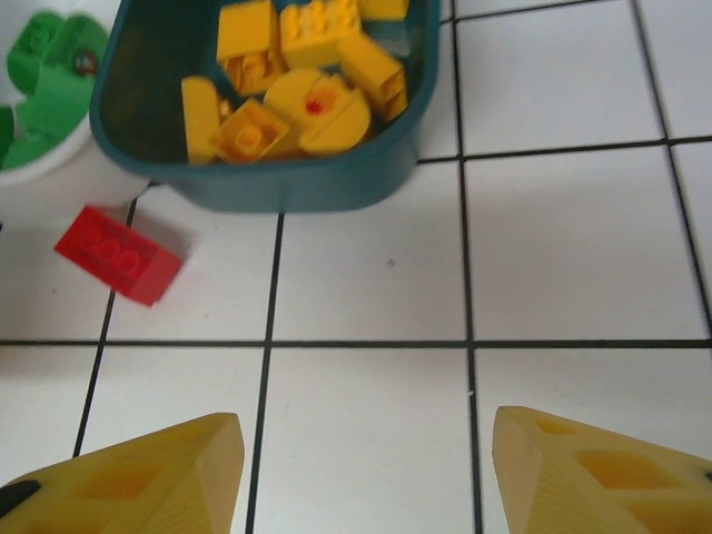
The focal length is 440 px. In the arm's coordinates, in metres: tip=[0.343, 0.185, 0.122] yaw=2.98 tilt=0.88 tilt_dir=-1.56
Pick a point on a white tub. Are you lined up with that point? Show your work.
White tub: pixel (42, 194)
Where the gripper would land if lowered vertically: (417, 445)
Error right in the picture ≈ -0.187 m
Error up in the picture ≈ 0.128 m
Picture right, in the arm's axes = (cos(yaw), sin(yaw)) = (cos(2.98), sin(2.98)) = (-0.987, 0.161)
Picture up, in the arm's axes = (-sin(yaw), cos(yaw)) = (-0.161, -0.987)
Move = error right × picture right + error up × picture up = -0.187 × (-0.987, 0.161) + 0.128 × (-0.161, -0.987) = (0.164, -0.156) m
Target = tip + move = (0.343, 0.185) + (0.164, -0.156) = (0.507, 0.029) m
Distance to move = √(0.164² + (-0.156)²) = 0.226 m
Lined up (within 0.02 m)? 0.226 ≥ 0.02, so no
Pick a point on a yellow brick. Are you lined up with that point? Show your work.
Yellow brick: pixel (313, 28)
Where the gripper would land if lowered vertically: (417, 445)
Error right in the picture ≈ -0.041 m
Error up in the picture ≈ 0.226 m
Picture right, in the arm's axes = (cos(yaw), sin(yaw)) = (cos(2.98), sin(2.98)) = (-0.987, 0.161)
Picture up, in the arm's axes = (-sin(yaw), cos(yaw)) = (-0.161, -0.987)
Move = error right × picture right + error up × picture up = -0.041 × (-0.987, 0.161) + 0.226 × (-0.161, -0.987) = (0.004, -0.230) m
Target = tip + move = (0.343, 0.185) + (0.004, -0.230) = (0.347, -0.045) m
Distance to move = √(0.004² + (-0.230)²) = 0.230 m
Lined up (within 0.02 m)? 0.230 ≥ 0.02, so no
